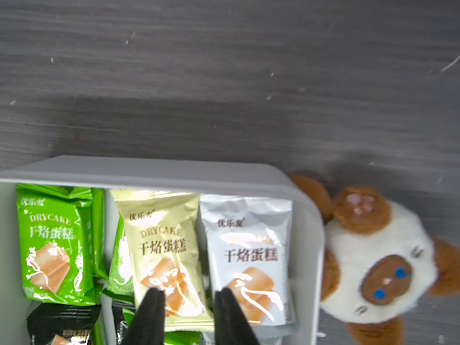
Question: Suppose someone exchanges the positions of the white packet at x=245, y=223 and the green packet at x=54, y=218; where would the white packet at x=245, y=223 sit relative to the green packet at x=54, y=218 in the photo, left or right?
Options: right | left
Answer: left

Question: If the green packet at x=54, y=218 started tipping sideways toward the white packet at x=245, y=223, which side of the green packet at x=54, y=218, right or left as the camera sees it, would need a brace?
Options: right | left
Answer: right

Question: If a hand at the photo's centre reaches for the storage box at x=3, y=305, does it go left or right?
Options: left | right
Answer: left

